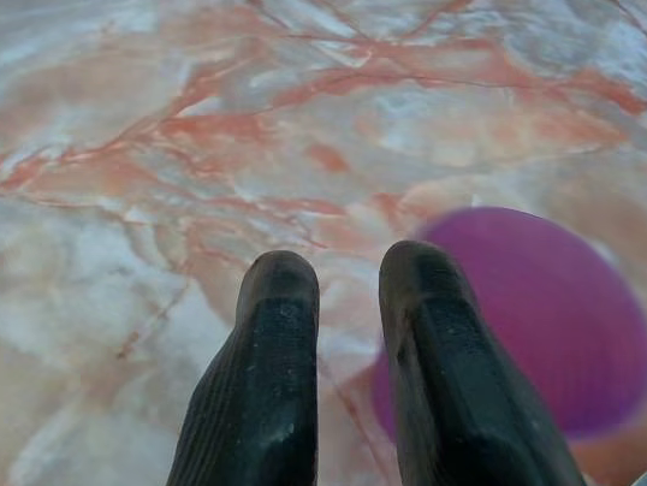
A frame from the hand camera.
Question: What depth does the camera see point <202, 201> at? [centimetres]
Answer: 25.4

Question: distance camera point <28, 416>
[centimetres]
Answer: 17.7

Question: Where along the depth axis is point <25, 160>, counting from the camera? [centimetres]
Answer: 24.9

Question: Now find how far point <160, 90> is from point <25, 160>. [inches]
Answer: 3.6

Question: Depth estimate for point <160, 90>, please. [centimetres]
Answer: 30.2

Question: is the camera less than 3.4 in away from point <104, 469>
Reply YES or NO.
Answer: NO

